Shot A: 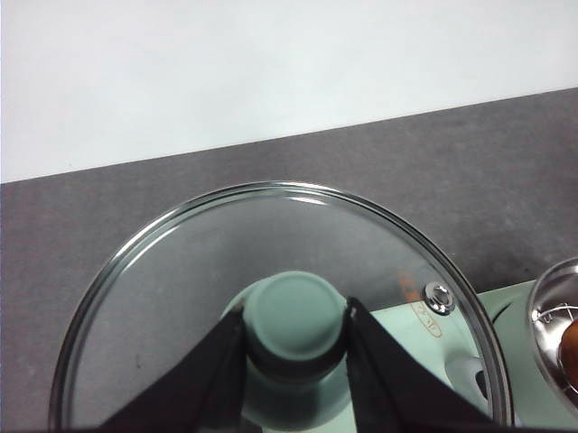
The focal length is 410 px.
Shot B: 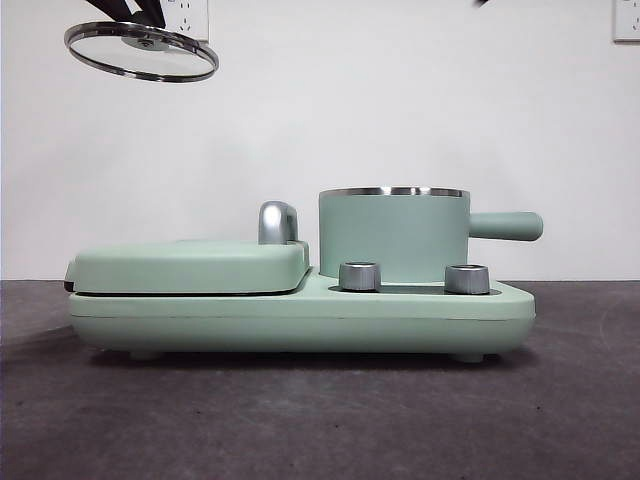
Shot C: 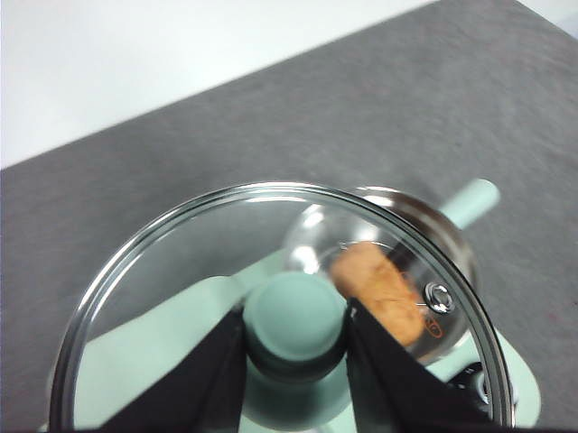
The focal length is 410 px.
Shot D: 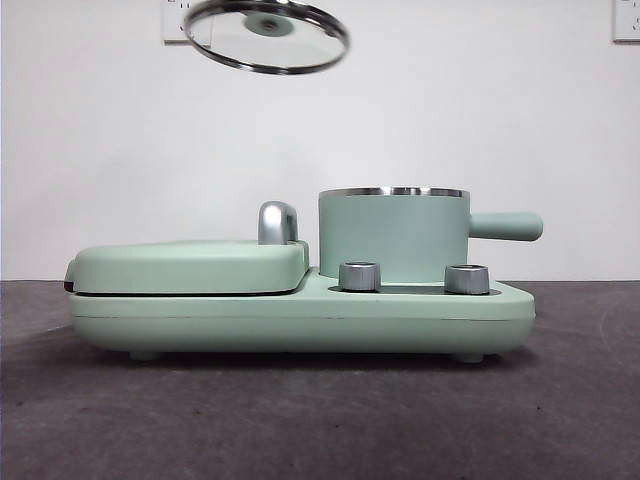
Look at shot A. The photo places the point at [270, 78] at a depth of 52.2 cm.
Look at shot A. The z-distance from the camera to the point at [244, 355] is 11.0 cm.
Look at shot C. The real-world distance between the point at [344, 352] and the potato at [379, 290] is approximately 7.0 cm.
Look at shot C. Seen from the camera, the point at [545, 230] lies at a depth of 51.5 cm.
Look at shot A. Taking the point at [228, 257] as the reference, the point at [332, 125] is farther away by 44.4 cm.
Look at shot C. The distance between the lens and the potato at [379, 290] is 17.8 cm.
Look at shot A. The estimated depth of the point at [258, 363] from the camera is 10.8 cm.
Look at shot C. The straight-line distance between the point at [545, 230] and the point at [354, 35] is 43.5 cm.
